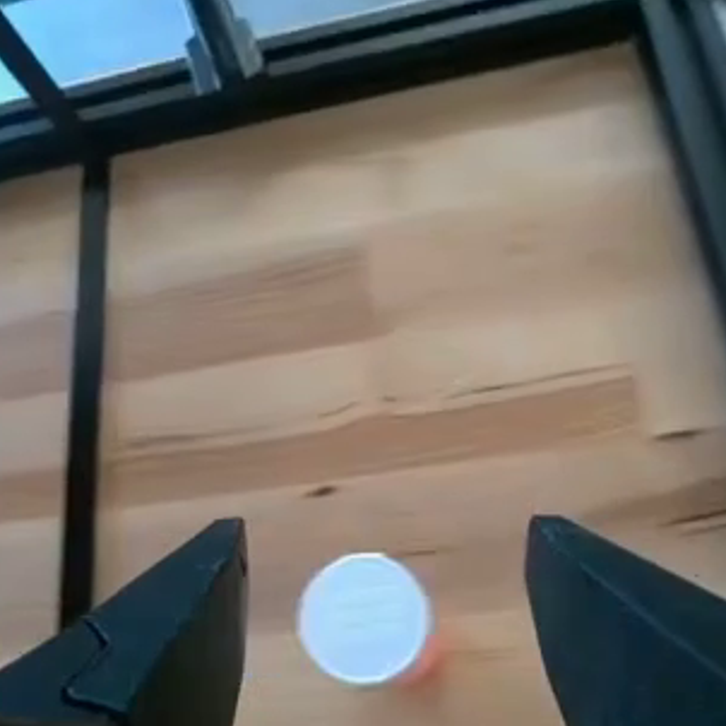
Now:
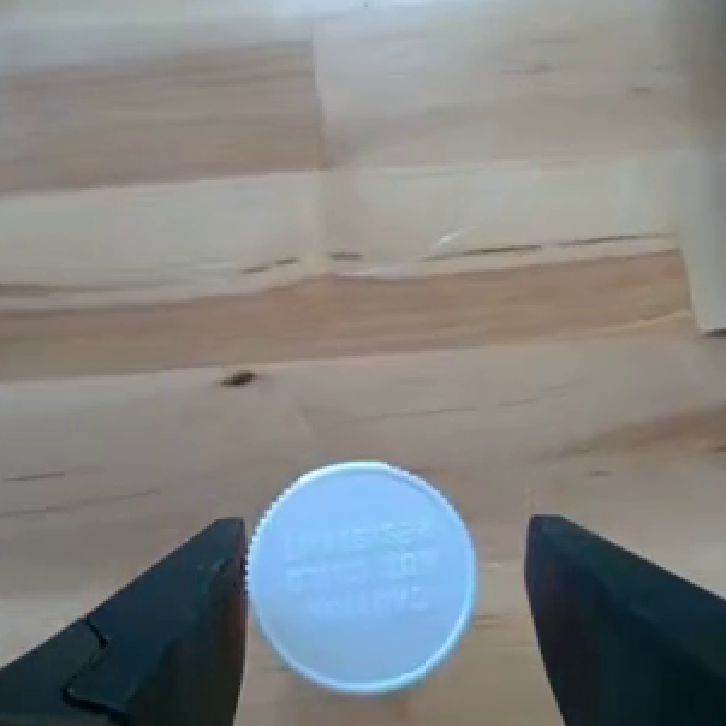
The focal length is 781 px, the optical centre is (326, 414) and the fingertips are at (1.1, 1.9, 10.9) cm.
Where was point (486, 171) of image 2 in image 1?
[487, 329]
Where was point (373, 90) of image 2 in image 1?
[405, 277]
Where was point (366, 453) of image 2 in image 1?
[412, 538]
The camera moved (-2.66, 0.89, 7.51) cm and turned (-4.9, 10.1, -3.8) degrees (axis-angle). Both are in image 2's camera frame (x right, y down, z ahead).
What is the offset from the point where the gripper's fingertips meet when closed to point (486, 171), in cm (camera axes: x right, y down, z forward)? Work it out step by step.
In image 1: (487, 329)
Lens distortion: small
Corrected for the turn = (487, 329) rotated by (4.9, -10.1, 3.8) degrees = (356, 269)
Disparity in x = 356 - 486 = -130 px
Pixels from centre = 356 - 326 = 30 px
Depth = (focal length * move right - pixels from centre * move ahead) / disparity = (781 * (-2.66) - 30 * 7.51) / (-130) = (-2077.46 - 225.3) / (-130) = -2302.76 / (-130) = 17.7 cm
Right of the camera = (x - centre x) * depth / focal length = (486 - 326) * 17.7 / 781 = 3.6 cm
Down from the camera = (y - centre y) * depth / focal length = (171 - 414) * 17.7 / 781 = -5.5 cm
From the fingertips = (right, down, depth) - fingertips = (3.6, -5.5, 17.7) - (1.1, 1.9, 10.9) = (2.5, -7.4, 6.8) cm
Between the fingers? no
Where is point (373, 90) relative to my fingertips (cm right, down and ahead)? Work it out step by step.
In image 1: (405, 277)
Lens distortion: small
Corrected for the turn = (405, 277) rotated by (4.9, -10.1, 3.8) degrees = (278, 208)
Disparity in y = 208 - 90 = 118 px
Pixels from centre = 208 - 414 = -206 px
Depth = (focal length * move down - pixels from centre * move ahead) / disparity = (781 * 0.89 - (-206) * 7.51) / 118 = (695.09 - (-1547.06)) / 118 = 2242.15 / 118 = 19.0 cm
Right of the camera = (x - centre x) * depth / focal length = (373 - 326) * 19.0 / 781 = 1.1 cm
Down from the camera = (y - centre y) * depth / focal length = (90 - 414) * 19.0 / 781 = -7.9 cm
From the fingertips = (right, down, depth) - fingertips = (1.1, -7.9, 19.0) - (1.1, 1.9, 10.9) = (0.0, -9.8, 8.1) cm
Between the fingers? no
